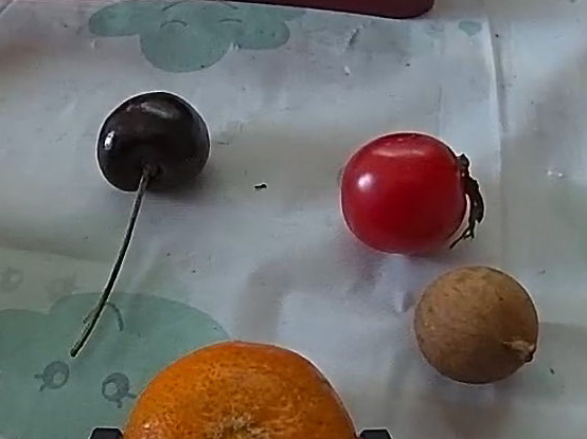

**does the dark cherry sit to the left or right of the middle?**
Left.

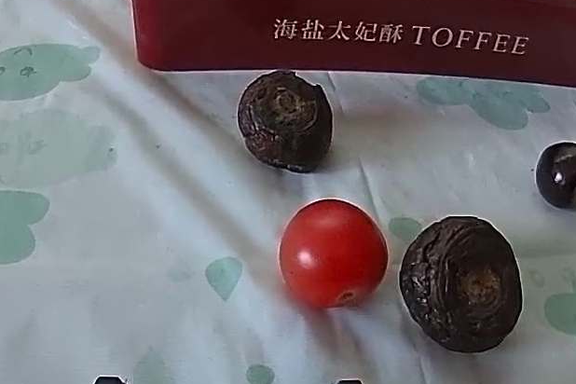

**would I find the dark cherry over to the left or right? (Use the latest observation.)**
Right.

